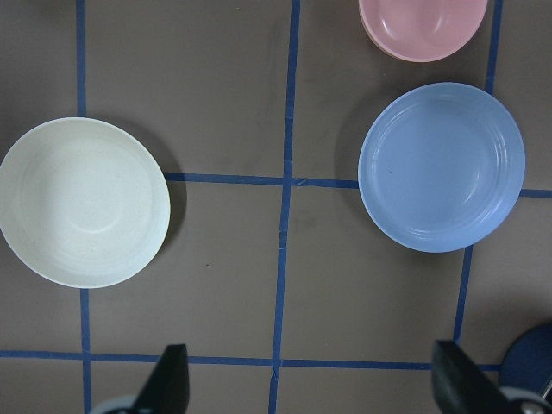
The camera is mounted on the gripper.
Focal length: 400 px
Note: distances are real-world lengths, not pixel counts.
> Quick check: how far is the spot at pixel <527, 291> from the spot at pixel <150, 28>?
Approximately 57.5 cm.
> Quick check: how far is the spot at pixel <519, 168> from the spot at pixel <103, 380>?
Approximately 58.7 cm.
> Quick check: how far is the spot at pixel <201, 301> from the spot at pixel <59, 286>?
Approximately 17.8 cm.
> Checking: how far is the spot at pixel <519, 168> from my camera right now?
Approximately 47.7 cm.
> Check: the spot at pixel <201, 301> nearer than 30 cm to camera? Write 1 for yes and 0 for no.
0
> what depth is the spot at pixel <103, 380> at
Approximately 52.5 cm.
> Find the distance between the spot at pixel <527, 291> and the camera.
Approximately 52.6 cm.
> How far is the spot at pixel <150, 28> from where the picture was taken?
Approximately 46.1 cm.
